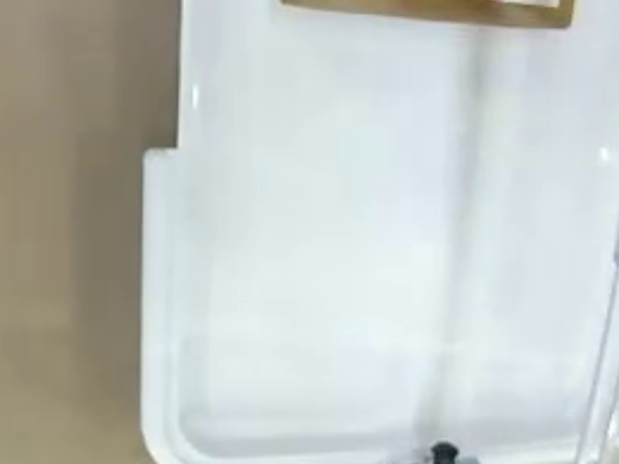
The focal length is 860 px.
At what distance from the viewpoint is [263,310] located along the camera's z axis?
1.415ft

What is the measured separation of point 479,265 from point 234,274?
0.131 metres

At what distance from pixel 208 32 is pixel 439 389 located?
23.0 cm

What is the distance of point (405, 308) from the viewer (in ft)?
1.479

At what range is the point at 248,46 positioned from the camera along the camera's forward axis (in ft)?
1.283

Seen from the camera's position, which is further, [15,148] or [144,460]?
[144,460]

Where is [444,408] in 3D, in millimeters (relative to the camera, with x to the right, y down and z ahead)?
(76, 98, 475)

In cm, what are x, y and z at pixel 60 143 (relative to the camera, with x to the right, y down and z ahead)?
(-11.7, -4.2, 39.6)

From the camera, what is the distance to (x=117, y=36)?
1.266 ft

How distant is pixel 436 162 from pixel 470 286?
7.2 centimetres

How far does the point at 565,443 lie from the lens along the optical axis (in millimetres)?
490

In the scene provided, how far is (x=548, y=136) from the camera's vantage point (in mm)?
441

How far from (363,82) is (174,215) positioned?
10.9cm

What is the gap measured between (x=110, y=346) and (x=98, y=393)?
1.12 inches

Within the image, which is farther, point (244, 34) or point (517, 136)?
point (517, 136)

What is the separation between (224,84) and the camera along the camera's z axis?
1.291ft

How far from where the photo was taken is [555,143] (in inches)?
17.47

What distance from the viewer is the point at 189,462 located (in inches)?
17.25

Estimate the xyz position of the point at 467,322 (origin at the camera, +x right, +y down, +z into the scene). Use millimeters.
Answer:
(86, 48, 463)

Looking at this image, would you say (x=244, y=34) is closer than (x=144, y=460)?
Yes

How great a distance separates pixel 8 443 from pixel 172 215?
16.3 centimetres
